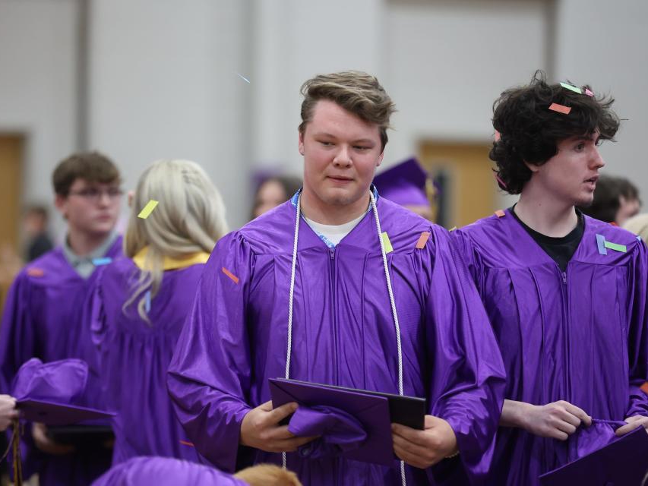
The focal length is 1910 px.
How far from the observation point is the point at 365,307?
17.9 feet

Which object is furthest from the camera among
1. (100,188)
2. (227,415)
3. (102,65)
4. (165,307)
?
(102,65)

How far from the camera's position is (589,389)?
5.92m

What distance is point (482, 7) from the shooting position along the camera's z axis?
2224cm

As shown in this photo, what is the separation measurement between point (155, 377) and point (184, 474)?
4.01 meters

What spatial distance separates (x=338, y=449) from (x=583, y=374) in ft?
3.65

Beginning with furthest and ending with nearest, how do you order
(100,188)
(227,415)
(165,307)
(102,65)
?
(102,65)
(100,188)
(165,307)
(227,415)

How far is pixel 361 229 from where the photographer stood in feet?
18.7

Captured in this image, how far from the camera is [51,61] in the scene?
21.9 m

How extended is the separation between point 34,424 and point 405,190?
2.84 meters

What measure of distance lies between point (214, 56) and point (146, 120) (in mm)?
1026

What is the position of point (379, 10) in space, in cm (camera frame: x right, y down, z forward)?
(62, -259, 2130)

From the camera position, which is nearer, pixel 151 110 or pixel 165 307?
pixel 165 307

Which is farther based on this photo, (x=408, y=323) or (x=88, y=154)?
(x=88, y=154)

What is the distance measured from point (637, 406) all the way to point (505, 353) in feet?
1.45

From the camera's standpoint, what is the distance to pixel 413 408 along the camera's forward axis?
4.80 m

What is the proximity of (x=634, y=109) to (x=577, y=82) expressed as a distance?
97 cm

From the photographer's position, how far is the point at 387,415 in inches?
191

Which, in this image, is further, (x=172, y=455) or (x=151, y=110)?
(x=151, y=110)

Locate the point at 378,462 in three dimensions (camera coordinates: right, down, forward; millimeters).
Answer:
(146, 583, 5090)

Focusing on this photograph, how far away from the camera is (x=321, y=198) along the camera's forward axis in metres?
5.64

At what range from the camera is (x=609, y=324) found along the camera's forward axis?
235 inches

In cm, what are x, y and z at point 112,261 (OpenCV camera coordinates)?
(-91, 8, 822)
